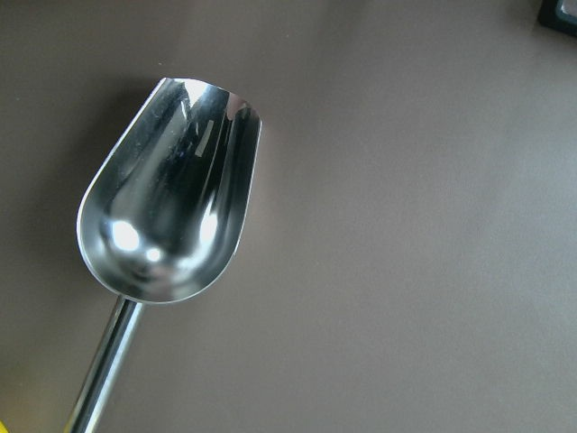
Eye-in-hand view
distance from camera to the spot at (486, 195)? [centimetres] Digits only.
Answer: 30.4
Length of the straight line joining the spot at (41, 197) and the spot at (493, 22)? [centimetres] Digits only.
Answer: 33.7
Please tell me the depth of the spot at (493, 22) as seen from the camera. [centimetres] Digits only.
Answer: 29.1
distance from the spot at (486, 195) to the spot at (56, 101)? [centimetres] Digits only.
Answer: 30.8
